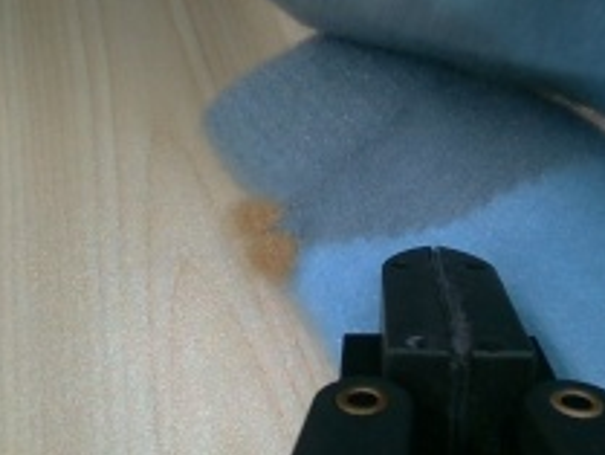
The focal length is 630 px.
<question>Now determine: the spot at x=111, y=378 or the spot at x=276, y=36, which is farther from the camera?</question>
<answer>spot at x=276, y=36</answer>
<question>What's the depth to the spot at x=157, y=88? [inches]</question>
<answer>6.5</answer>
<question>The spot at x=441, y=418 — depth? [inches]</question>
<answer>2.8</answer>
